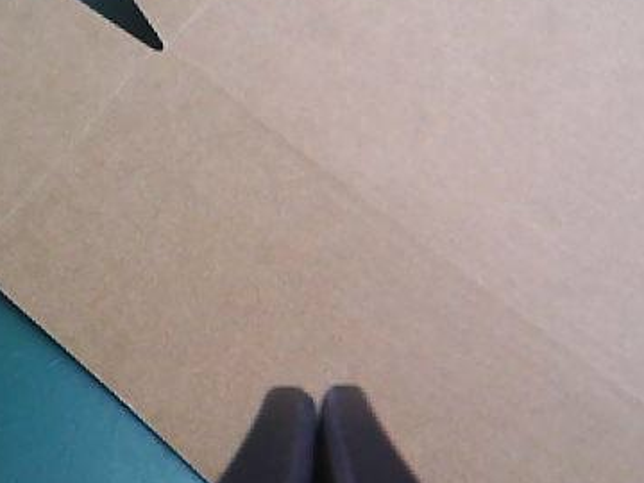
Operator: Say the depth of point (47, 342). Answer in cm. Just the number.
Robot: 29.3
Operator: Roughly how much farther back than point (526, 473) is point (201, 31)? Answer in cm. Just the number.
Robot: 6.9
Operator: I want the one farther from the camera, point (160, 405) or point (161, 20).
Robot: point (161, 20)
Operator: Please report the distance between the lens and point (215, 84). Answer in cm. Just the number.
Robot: 34.8
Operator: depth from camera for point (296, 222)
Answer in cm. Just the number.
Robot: 32.4
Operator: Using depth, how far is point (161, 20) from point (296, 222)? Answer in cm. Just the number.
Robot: 10.2
